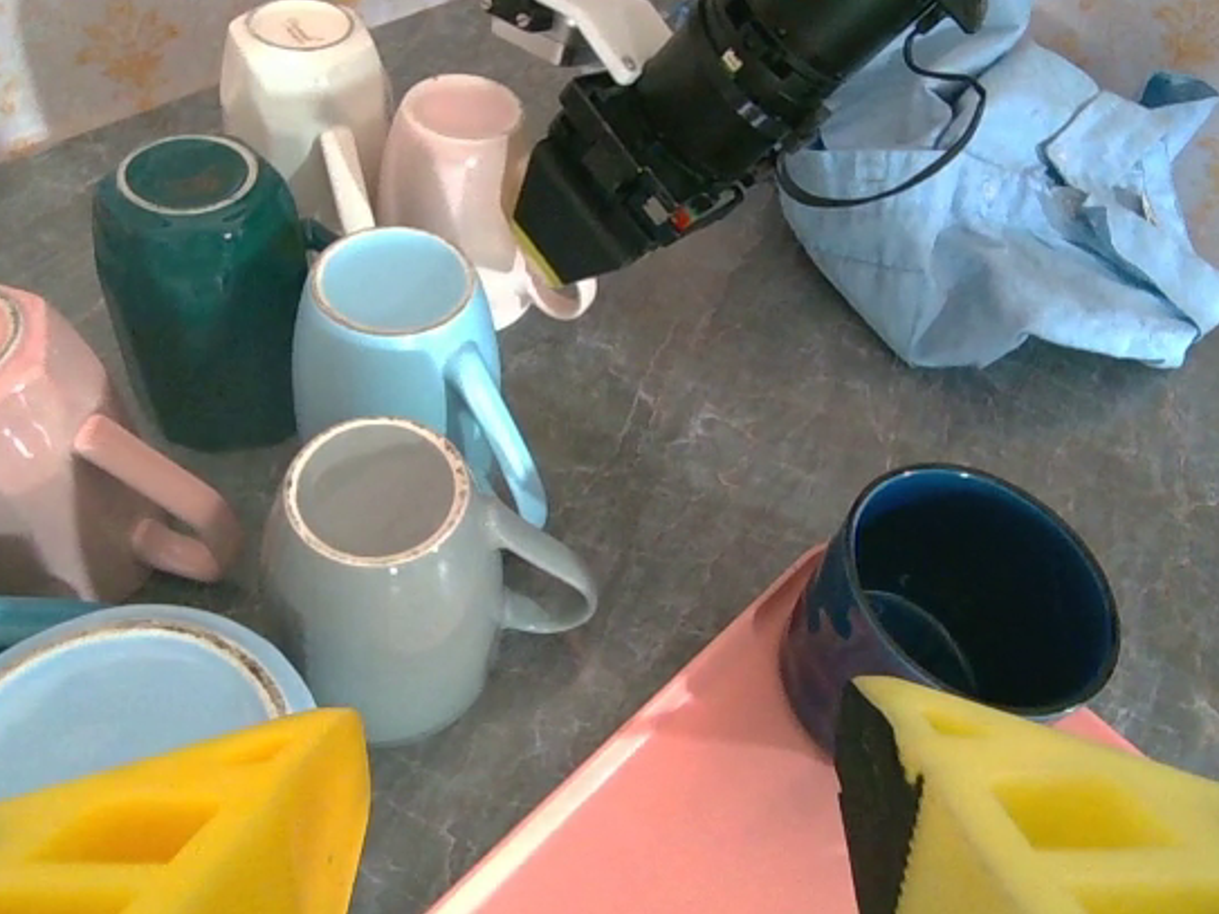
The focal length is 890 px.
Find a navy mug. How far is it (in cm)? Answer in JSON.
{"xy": [959, 611], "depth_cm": 33.9}
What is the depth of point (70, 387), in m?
0.27
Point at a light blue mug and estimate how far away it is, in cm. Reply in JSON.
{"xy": [409, 340], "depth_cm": 29.0}
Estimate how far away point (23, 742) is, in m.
0.21
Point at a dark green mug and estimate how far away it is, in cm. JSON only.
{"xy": [198, 272], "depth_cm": 30.7}
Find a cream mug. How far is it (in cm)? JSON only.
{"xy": [301, 61], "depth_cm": 37.8}
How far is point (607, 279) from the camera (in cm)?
47.6
